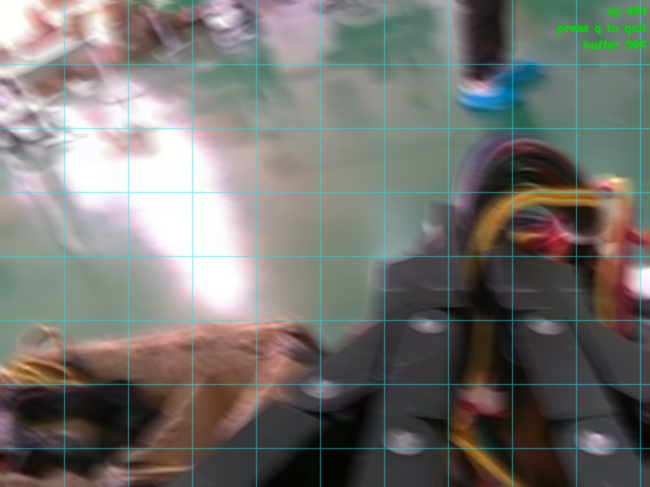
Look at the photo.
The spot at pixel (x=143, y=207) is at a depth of 12.9 feet.
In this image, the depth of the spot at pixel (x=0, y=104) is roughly 20.7 feet.
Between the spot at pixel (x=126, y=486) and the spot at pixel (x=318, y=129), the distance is 12.3 feet.
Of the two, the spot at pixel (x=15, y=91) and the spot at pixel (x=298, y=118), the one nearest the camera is the spot at pixel (x=298, y=118).
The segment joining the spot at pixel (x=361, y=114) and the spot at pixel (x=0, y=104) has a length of 12.1 feet.
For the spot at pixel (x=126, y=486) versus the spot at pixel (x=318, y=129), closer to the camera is the spot at pixel (x=126, y=486).
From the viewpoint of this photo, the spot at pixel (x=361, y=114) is 13.0 feet away.
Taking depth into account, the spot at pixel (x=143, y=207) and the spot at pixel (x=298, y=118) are 3.3 feet apart.
